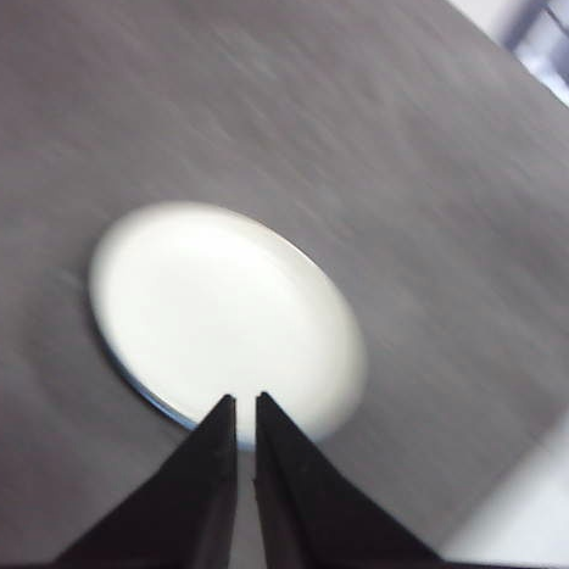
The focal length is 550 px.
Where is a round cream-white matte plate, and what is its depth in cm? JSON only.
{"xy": [223, 319], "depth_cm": 45.2}
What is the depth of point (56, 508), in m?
0.333
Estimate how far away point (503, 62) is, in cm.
98.6
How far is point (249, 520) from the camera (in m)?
0.365
